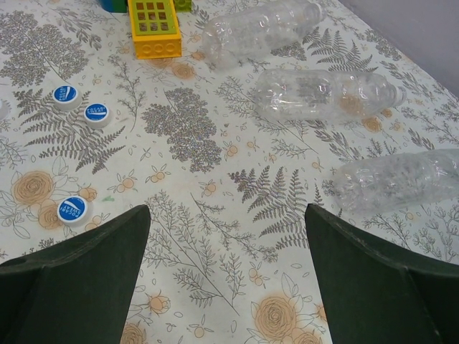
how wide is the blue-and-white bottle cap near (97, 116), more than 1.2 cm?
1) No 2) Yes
2
